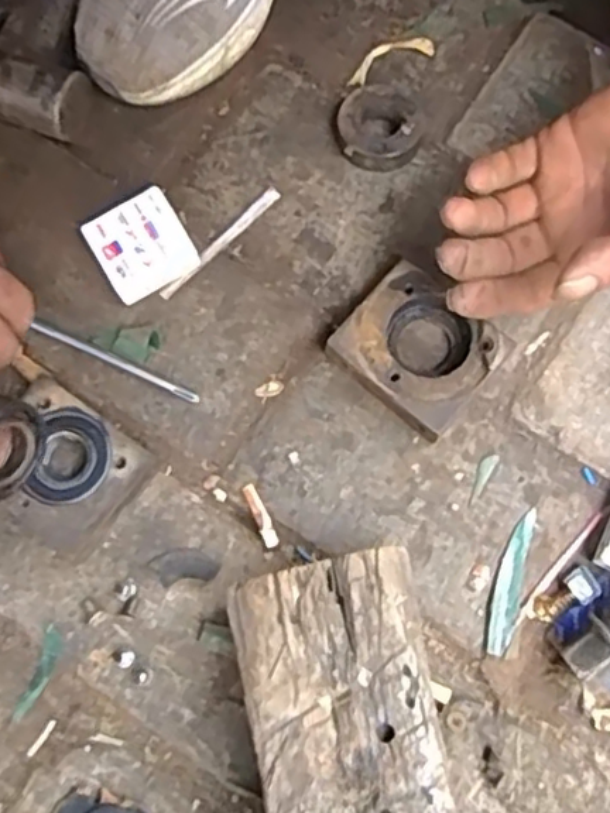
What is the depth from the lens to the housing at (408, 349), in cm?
44.1
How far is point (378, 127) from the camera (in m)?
0.468
